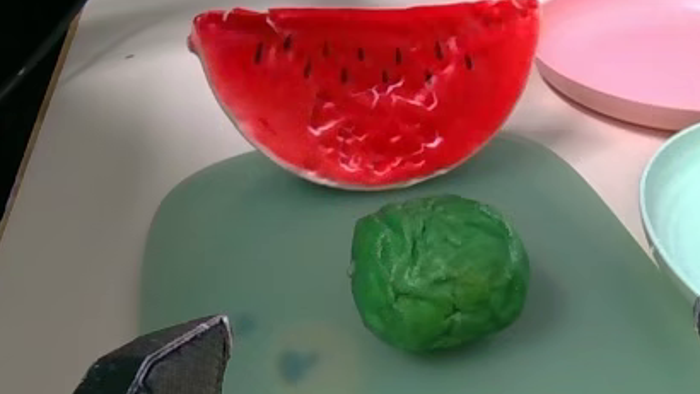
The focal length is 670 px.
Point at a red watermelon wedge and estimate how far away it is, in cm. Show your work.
Pixel: (362, 98)
Edges: (221, 102), (523, 89)
Size in the image = √((523 - 221)² + (102 - 89)²) = 302 px
Real size ≈ 14.0 cm
Distance from the camera = focal length · real size / size in the image = 670 · 14.0 / 302 = 31.1 cm
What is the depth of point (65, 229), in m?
0.30
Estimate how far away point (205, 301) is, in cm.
26.3
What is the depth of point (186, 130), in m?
0.36
